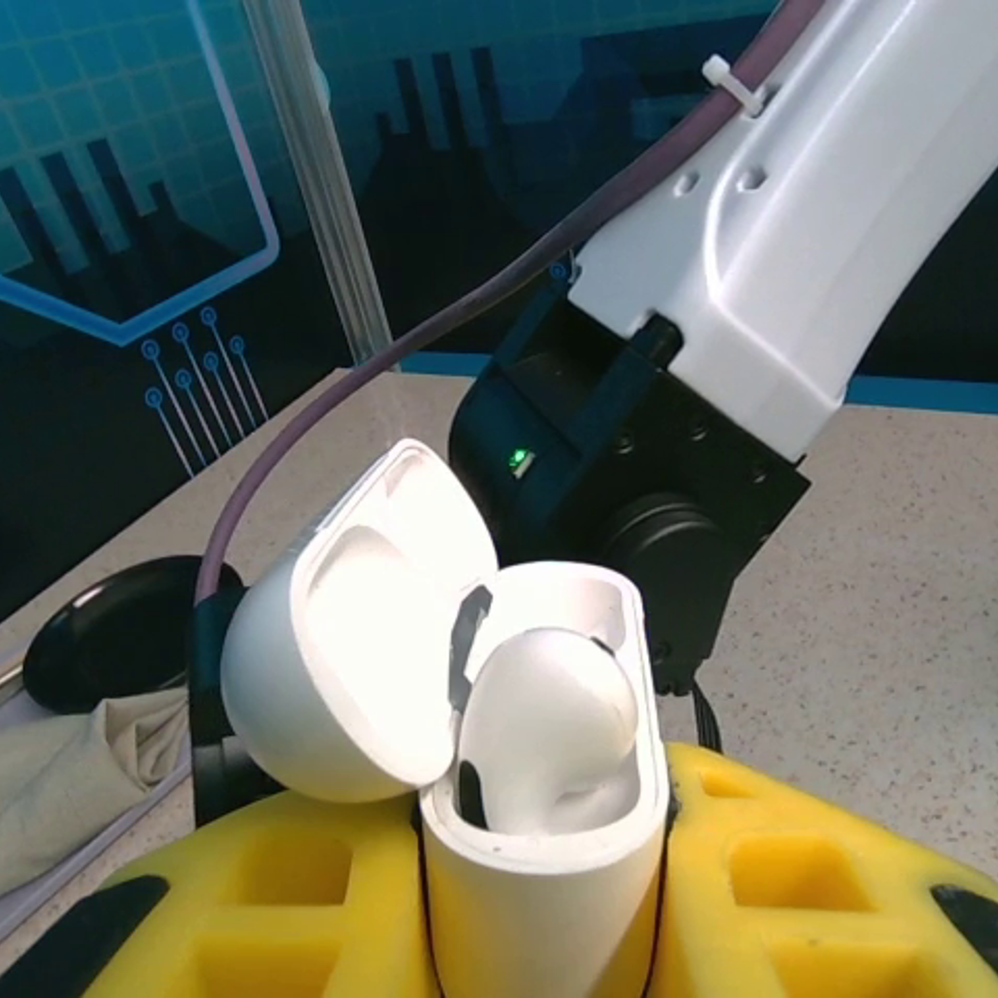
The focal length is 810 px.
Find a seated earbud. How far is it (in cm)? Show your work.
Position in the image: (549, 712)
Endpoints: (460, 730), (635, 730)
Size in pixels = 635 − 460 = 175 px
True size ≈ 1.5 cm
Distance = focal length × true size / size in pixels = 810 × 1.5 / 175 = 6.9 cm
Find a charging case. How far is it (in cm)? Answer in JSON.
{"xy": [337, 685], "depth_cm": 5.8}
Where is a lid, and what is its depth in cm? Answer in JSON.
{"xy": [337, 643], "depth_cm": 6.4}
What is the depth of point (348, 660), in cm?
6.4
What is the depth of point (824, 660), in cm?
46.0
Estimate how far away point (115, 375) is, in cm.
69.6
